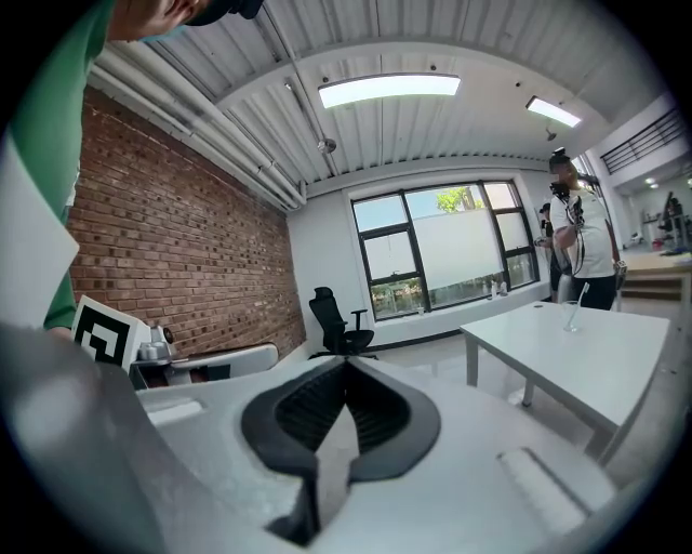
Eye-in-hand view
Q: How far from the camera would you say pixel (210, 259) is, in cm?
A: 112.1 cm
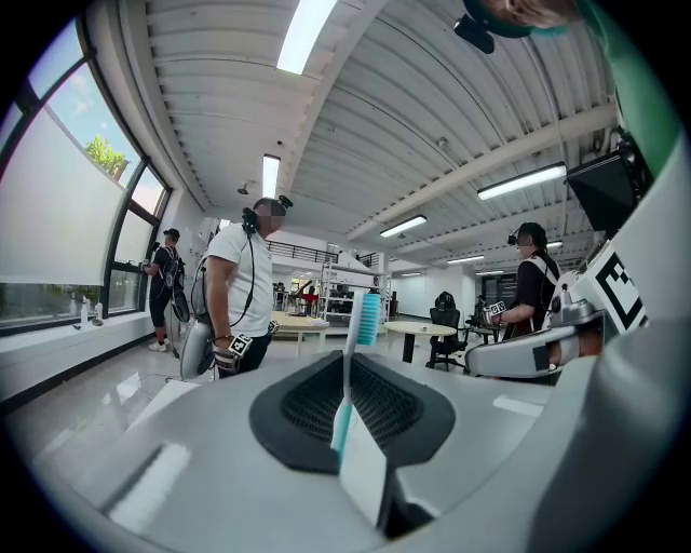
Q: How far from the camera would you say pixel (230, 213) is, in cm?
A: 336.1 cm
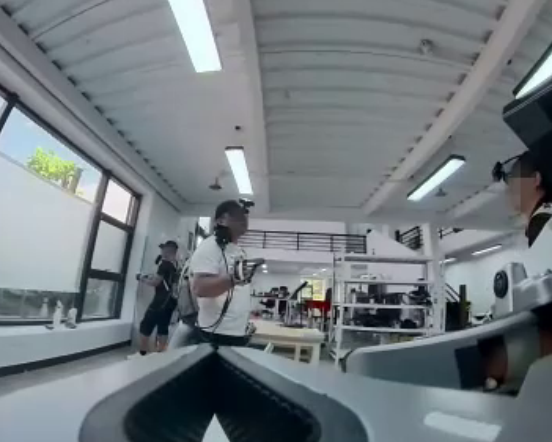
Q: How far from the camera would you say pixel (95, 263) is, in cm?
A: 261.3 cm
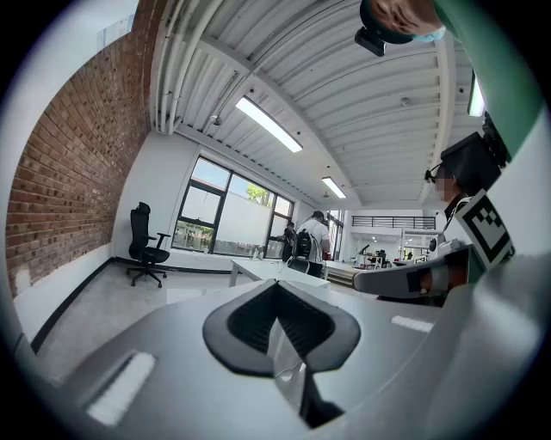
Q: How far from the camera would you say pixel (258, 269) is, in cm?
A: 115.8 cm
